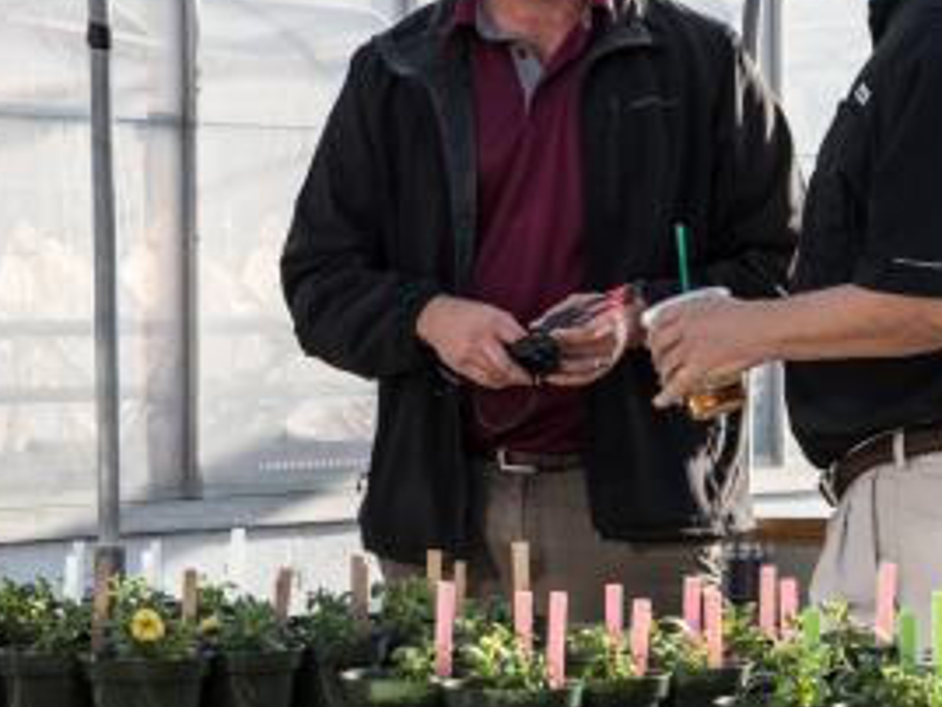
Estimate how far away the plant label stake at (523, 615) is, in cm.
253.1
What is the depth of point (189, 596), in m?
2.79
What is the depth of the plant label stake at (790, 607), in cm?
268.7
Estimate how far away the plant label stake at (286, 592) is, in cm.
287.1
